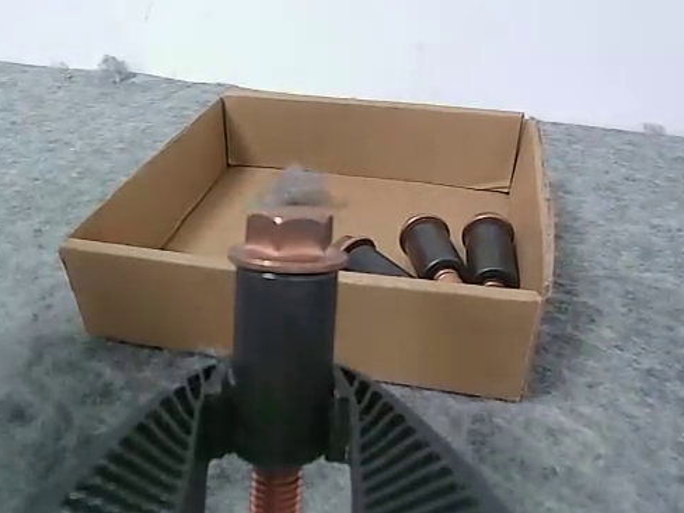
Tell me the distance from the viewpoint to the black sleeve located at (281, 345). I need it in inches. Depth: 4.1 inches.
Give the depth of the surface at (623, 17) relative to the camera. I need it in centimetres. The camera is 36.8 centimetres from the surface at (623, 17).
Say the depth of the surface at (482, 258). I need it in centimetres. 24.0 centimetres, roughly.
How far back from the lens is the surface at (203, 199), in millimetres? The surface at (203, 199) sits about 322 millimetres away.
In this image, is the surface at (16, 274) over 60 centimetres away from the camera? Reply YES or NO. NO
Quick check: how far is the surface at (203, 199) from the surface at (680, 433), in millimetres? Estimated: 229 millimetres.
